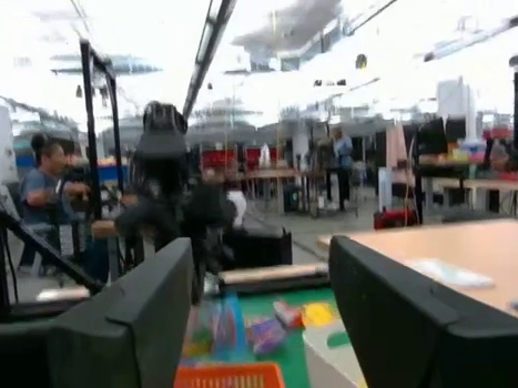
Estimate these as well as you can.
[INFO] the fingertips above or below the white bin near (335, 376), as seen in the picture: above
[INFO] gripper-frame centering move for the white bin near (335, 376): 9.5 centimetres to the right; 22.5 centimetres down
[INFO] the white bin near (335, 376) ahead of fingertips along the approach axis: 16.7 centimetres
